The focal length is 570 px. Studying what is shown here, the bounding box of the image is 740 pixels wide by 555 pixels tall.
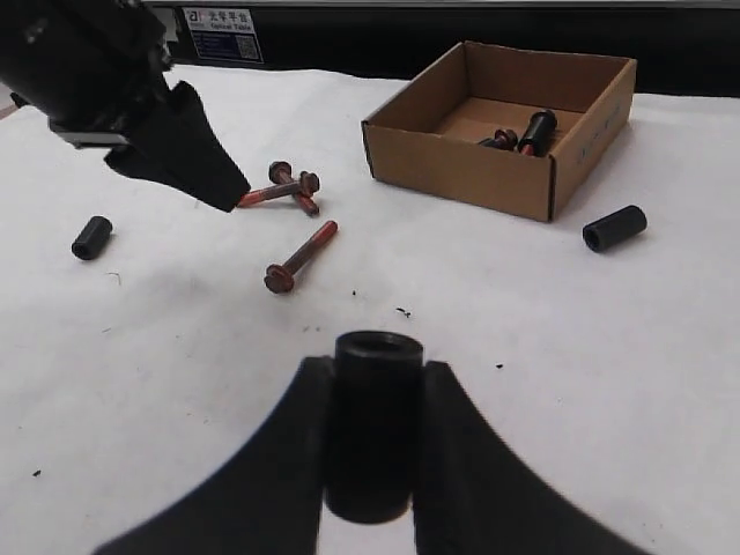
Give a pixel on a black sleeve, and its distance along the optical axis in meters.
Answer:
[374, 444], 0.106 meters

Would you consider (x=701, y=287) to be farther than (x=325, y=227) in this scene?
No

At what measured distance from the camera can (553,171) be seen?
0.349 metres

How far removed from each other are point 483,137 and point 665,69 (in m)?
0.187

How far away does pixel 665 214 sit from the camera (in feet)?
1.181

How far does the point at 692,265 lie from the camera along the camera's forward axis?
0.324 metres

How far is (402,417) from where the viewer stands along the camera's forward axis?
10.7 centimetres

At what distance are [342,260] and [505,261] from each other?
0.106m

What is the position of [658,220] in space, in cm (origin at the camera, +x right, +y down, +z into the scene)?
(17.8, -2.1, 35.7)

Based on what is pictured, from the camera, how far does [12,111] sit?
71.8 cm

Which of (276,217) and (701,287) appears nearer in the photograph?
(701,287)

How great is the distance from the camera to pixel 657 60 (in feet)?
1.662

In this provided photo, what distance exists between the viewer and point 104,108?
254mm

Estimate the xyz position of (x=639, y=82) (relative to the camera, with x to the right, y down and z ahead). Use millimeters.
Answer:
(243, -157, 523)

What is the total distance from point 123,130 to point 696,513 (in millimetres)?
290

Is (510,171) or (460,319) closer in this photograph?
(460,319)

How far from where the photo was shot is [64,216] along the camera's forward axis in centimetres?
48.4

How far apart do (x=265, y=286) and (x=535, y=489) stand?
0.311 m
